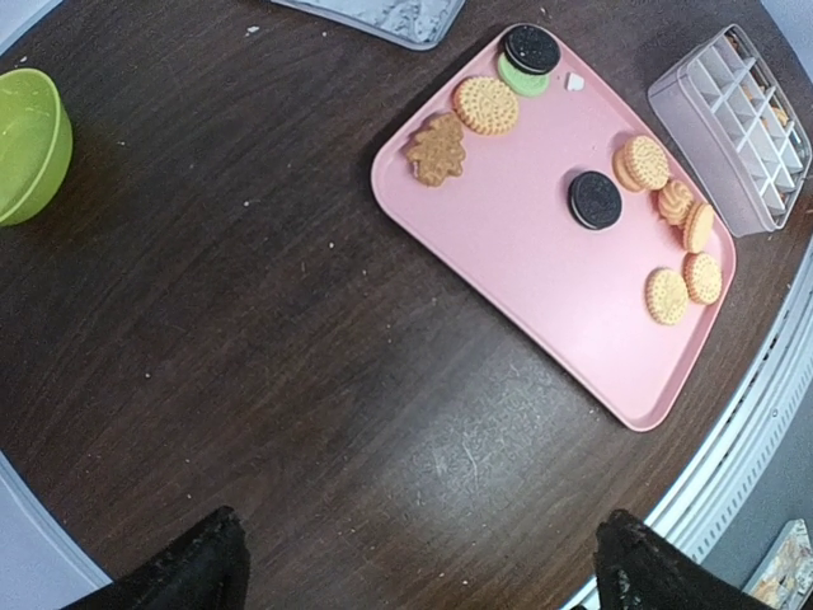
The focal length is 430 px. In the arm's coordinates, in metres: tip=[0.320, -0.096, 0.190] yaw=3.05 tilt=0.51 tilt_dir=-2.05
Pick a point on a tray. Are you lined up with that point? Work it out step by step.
Tray: at (568, 282)
Going straight down, the gripper lands at: (365, 411)
Error right in the picture ~ 0.148 m
Error up in the picture ~ 0.089 m
Picture right, in the arm's axes = (cos(yaw), sin(yaw)) = (cos(3.05), sin(3.05)) = (-0.996, 0.091)
Picture up, in the arm's axes = (-sin(yaw), cos(yaw)) = (-0.091, -0.996)
Move = error right * picture right + error up * picture up = 0.148 * (-0.996, 0.091) + 0.089 * (-0.091, -0.996) = (-0.156, -0.075) m
Goal = tip + move = (0.320, -0.096) + (-0.156, -0.075) = (0.164, -0.171) m
Length of the move = sqrt((-0.156)**2 + (-0.075)**2) = 0.173 m
Lined up (within 0.02 m)? 0.173 >= 0.02, so no
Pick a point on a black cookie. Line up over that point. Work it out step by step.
Black cookie: at (593, 193)
Going straight down, the gripper lands at: (365, 411)
Error right in the picture ~ 0.168 m
Error up in the picture ~ 0.157 m
Picture right, in the arm's axes = (cos(yaw), sin(yaw)) = (cos(3.05), sin(3.05)) = (-0.996, 0.091)
Picture up, in the arm's axes = (-sin(yaw), cos(yaw)) = (-0.091, -0.996)
Move = error right * picture right + error up * picture up = 0.168 * (-0.996, 0.091) + 0.157 * (-0.091, -0.996) = (-0.182, -0.141) m
Goal = tip + move = (0.320, -0.096) + (-0.182, -0.141) = (0.138, -0.237) m
Length of the move = sqrt((-0.182)**2 + (-0.141)**2) = 0.230 m
Lined up before the move (within 0.02 m)? 0.230 >= 0.02, so no
